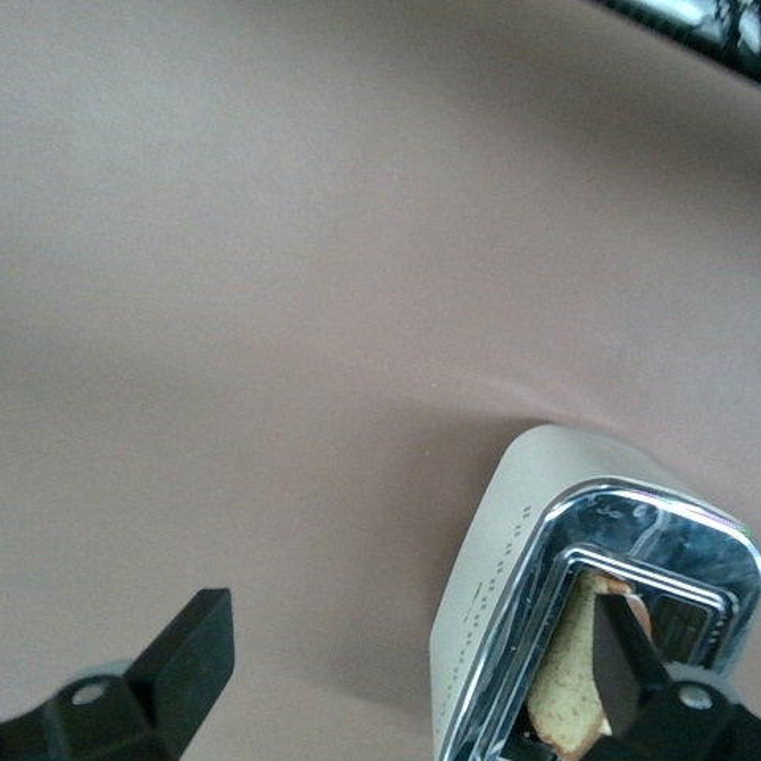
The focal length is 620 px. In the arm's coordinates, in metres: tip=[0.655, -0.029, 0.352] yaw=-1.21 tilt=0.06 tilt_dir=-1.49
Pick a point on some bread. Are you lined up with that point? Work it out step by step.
Bread: pixel (568, 685)
Spot straight below the gripper: (417, 398)
Error right in the picture ≈ 0.085 m
Error up in the picture ≈ -0.144 m
Picture right, in the arm's axes = (cos(yaw), sin(yaw)) = (cos(-1.21), sin(-1.21)) = (0.353, -0.936)
Picture up, in the arm's axes = (-sin(yaw), cos(yaw)) = (0.936, 0.353)
Move = error right × picture right + error up × picture up = 0.085 × (0.353, -0.936) + (-0.144) × (0.936, 0.353) = (-0.105, -0.130) m
New position = tip + move = (0.655, -0.029) + (-0.105, -0.130) = (0.550, -0.159) m
Length of the move = √((-0.105)² + (-0.130)²) = 0.167 m
Lined up (within 0.02 m)? 0.167 ≥ 0.02, so no
